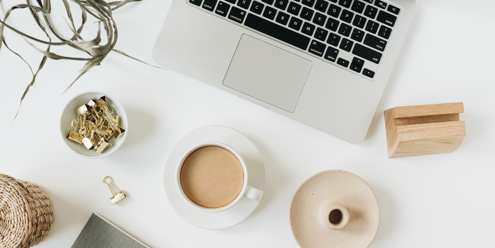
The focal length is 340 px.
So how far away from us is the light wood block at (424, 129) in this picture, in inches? 18.1 inches.
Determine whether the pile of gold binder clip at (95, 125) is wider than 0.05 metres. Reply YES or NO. YES.
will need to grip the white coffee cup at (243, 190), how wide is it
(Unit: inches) 3.5 inches.
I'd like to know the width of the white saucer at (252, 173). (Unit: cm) 14.6 centimetres.
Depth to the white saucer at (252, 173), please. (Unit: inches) 19.4 inches.
